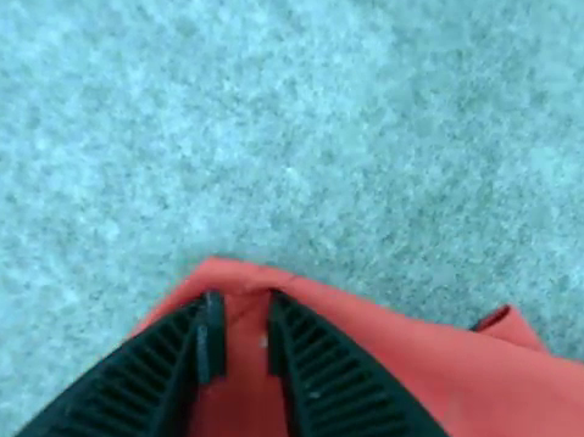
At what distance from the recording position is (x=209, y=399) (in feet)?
0.392

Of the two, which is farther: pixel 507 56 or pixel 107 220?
pixel 507 56

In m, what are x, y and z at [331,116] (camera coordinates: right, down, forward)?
(0.008, -0.021, 0.116)

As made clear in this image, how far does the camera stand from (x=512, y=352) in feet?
0.443

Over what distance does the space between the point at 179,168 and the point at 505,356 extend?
0.087 meters

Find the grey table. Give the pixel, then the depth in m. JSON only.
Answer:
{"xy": [234, 80], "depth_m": 0.108}

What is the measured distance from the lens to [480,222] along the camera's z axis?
135mm

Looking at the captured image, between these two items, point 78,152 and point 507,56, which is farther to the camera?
point 507,56

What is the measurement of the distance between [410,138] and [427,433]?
0.062 metres

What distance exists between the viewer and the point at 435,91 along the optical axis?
0.123 meters

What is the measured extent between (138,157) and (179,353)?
38 millimetres

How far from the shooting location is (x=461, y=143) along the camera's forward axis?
0.128 m

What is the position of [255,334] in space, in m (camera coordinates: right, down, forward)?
(-0.008, 0.025, 0.120)

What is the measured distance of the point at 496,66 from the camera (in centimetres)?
12.6

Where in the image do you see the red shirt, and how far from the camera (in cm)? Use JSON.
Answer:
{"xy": [478, 391], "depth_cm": 13.6}

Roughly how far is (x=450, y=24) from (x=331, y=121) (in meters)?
0.033

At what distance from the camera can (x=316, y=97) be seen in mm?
114

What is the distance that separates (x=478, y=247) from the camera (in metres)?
0.136
